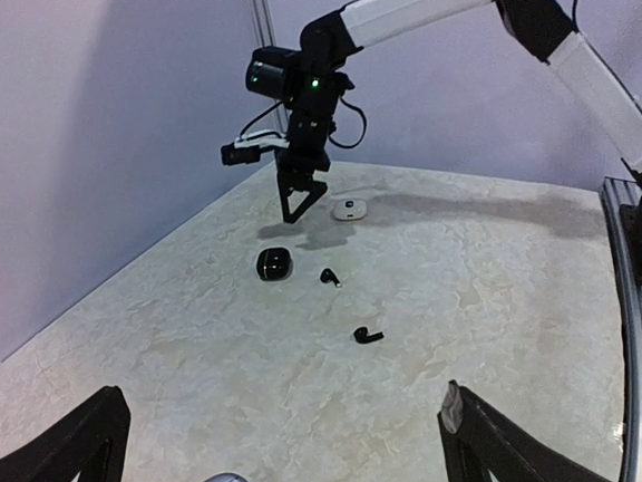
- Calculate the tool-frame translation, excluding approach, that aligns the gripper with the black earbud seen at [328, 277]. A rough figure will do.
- 6 centimetres right, 18 centimetres down.
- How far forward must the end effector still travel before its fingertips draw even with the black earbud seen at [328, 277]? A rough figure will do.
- 34 centimetres.
